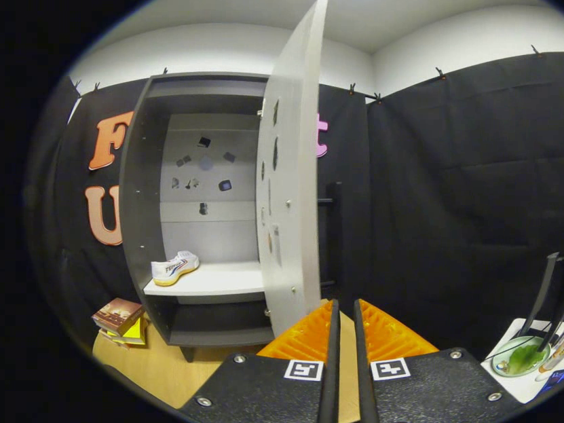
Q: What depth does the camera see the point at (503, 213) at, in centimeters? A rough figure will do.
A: It's about 51 cm away.
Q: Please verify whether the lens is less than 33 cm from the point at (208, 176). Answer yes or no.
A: no
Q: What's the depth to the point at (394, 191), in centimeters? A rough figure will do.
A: I'd estimate 102 cm.
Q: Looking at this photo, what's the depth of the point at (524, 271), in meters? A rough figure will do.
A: Maybe 0.41 m.
